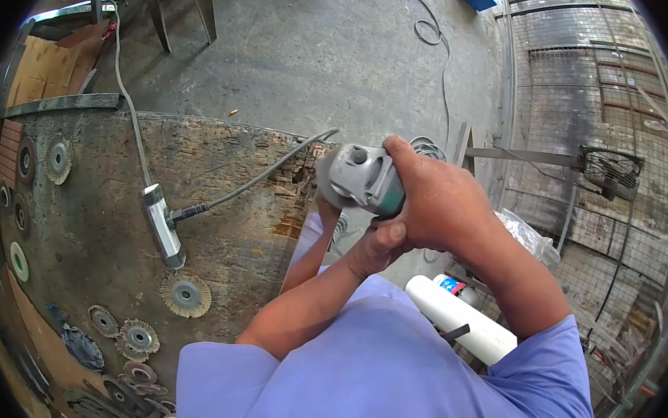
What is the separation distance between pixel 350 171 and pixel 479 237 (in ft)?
0.487

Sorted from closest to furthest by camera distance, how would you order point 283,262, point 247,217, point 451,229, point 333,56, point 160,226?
point 451,229 < point 160,226 < point 247,217 < point 283,262 < point 333,56

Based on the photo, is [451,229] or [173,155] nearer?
[451,229]

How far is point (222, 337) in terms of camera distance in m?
0.377

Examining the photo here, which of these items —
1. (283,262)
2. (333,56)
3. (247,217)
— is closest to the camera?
(247,217)

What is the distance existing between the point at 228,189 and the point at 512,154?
1559mm

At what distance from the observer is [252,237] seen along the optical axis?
363 mm

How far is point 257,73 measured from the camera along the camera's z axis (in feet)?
3.140

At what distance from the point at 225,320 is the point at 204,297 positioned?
6.8 cm

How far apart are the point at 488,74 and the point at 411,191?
217.4 centimetres

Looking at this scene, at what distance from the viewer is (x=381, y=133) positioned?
4.028 ft

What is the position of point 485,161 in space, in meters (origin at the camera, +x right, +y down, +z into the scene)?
(1.241, -0.400, 1.658)

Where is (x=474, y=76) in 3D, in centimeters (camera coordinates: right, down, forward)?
(110.9, -106.8, 143.8)

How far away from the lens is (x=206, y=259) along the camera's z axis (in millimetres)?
339

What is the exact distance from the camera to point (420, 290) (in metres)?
1.448

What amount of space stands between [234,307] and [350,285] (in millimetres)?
223

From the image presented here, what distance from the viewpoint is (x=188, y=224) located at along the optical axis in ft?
1.037

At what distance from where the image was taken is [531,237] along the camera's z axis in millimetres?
1103

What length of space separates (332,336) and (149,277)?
31.5 cm

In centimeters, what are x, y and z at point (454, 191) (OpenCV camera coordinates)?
(10.9, -1.6, 19.7)

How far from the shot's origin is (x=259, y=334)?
0.285 metres

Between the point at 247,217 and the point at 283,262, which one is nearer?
the point at 247,217
